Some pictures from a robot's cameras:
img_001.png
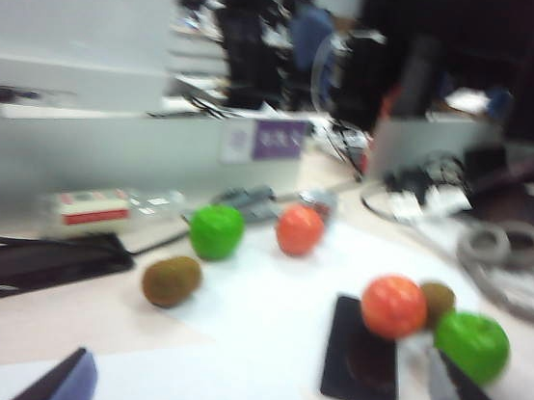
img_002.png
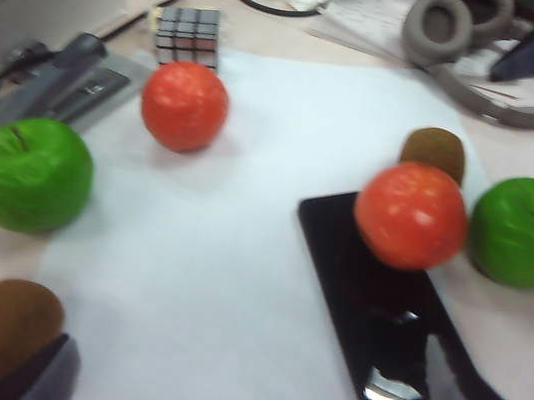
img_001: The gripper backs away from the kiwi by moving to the right.
